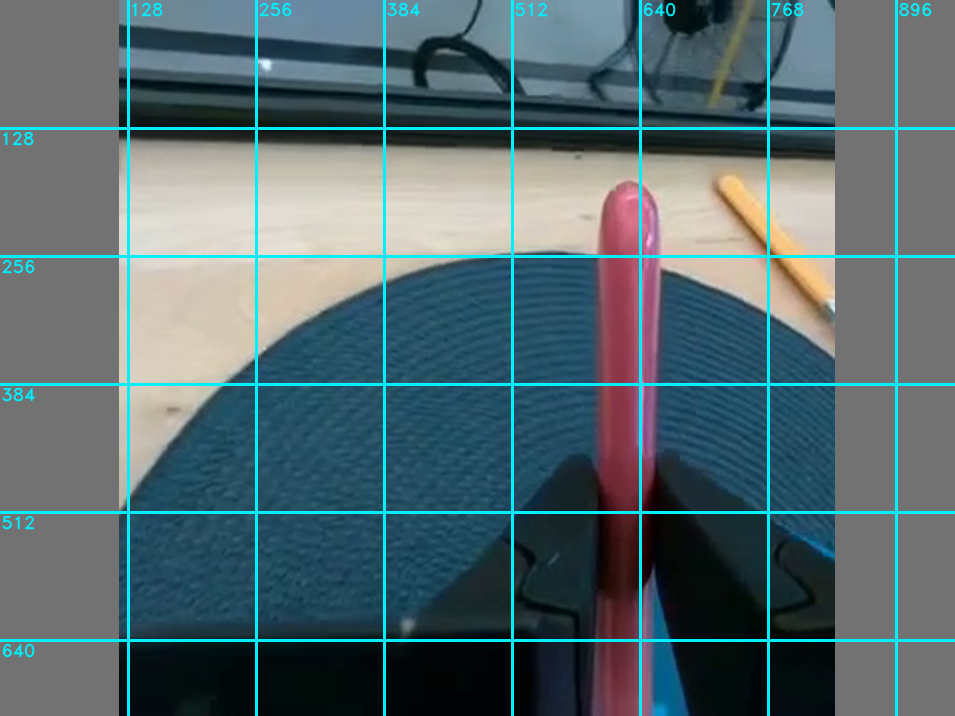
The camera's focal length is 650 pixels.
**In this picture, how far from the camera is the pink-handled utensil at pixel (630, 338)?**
Roughly 92 mm.

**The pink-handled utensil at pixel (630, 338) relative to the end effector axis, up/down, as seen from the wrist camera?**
27 mm up.

